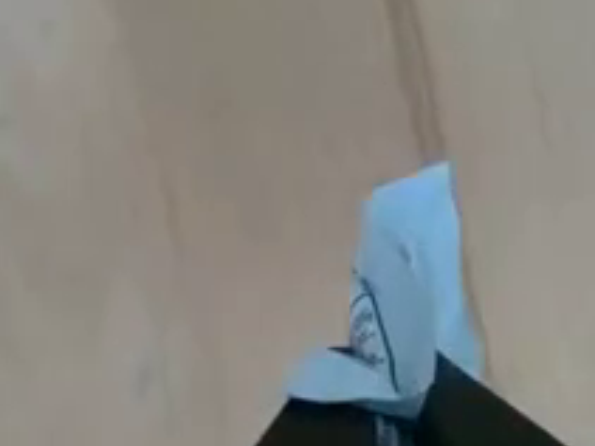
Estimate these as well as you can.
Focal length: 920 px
What's the range from the camera to the spot at [514, 204] (centimetres)? Roughly is fine. Digits only. 17
How far does the spot at [21, 289] lie from the point of view of this shot (centimetres)? Roughly is fine. Digits only. 17
How much distance separates the camera from the spot at [548, 283] (centimetres)? Roughly is fine. Digits only. 17
The spot at [365, 438] is how far from the spot at [21, 289] (centimetres)? Roughly is fine. Digits only. 10
which is deeper the spot at [365, 438] or the spot at [370, 292] spot at [370, 292]
how far between the spot at [548, 283] and the spot at [119, 351]
In centimetres, please. Roughly is fine. Digits only. 8
Where along the depth axis is the spot at [7, 227], counting from the camera (centimetres)? Roughly is fine. Digits only. 16
Is the spot at [119, 351] less than 9.3 centimetres away from where the picture was taken? No
